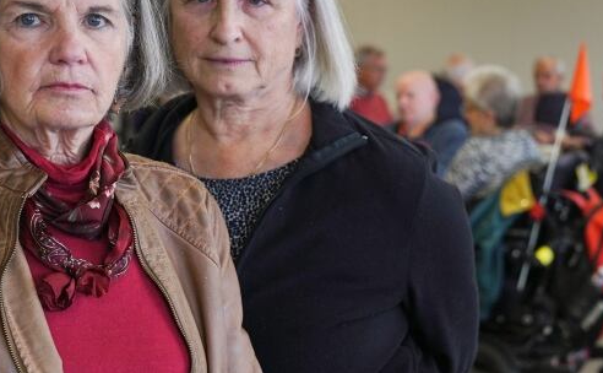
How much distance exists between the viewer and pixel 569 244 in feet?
17.9

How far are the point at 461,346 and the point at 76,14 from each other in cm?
87

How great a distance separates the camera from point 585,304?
5.47m

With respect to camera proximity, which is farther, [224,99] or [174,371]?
[224,99]

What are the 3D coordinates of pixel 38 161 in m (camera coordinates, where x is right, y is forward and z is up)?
(-0.27, 1.40, 0.03)

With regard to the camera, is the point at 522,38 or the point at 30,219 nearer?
the point at 30,219

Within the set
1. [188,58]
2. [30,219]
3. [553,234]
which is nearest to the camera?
[30,219]

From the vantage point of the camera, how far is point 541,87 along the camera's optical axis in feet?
34.9

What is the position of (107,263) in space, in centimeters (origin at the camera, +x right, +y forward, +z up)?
(-20, 139, -8)

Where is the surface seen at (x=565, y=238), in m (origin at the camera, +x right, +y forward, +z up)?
(1.03, 5.46, -0.20)

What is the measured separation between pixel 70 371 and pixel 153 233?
205mm

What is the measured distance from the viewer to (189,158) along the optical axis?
1937 millimetres

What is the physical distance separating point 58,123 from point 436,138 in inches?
207

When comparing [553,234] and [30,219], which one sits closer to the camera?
[30,219]

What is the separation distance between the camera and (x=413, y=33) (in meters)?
14.0

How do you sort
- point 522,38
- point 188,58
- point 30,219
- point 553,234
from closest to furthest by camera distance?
point 30,219 → point 188,58 → point 553,234 → point 522,38

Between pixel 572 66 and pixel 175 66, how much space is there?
11.8 meters

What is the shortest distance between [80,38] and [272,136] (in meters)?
0.55

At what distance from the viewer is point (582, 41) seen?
13162 millimetres

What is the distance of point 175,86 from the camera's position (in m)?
1.91

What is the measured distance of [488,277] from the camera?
17.6 feet

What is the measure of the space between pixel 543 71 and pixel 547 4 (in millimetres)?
2973

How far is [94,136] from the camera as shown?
4.80 ft
